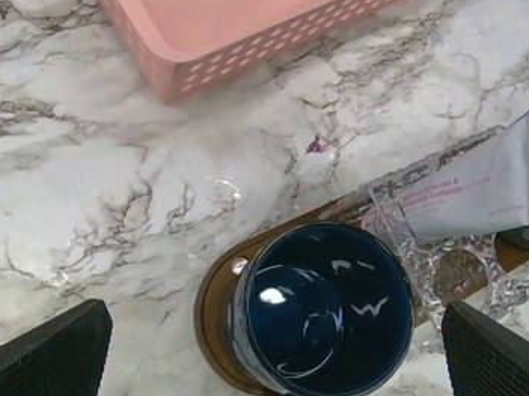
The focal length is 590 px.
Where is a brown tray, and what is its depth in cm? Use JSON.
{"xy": [217, 283], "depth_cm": 35.9}
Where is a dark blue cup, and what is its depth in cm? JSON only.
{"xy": [321, 307], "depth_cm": 36.2}
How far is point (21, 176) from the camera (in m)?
0.361
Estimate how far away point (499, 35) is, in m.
0.505
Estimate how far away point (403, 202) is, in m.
0.315
